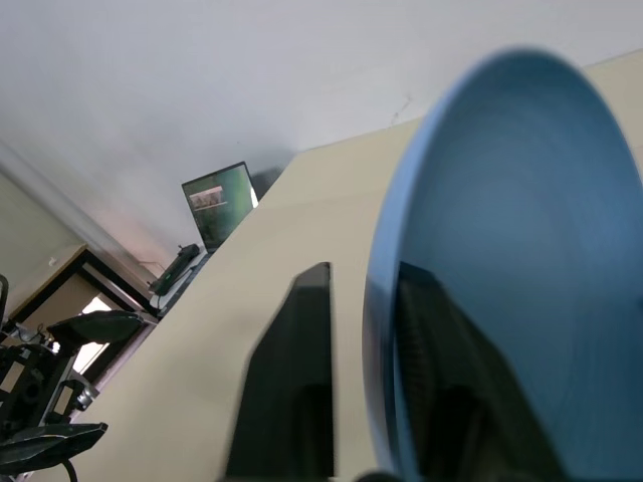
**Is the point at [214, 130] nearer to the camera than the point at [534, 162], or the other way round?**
the point at [534, 162]

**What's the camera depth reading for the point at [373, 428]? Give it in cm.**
8.5 cm

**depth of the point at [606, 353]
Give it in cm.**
16.4 cm

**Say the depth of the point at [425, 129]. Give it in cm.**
9.8 cm

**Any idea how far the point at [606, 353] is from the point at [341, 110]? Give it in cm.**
62.8 cm

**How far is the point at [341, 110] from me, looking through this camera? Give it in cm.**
71.9 cm

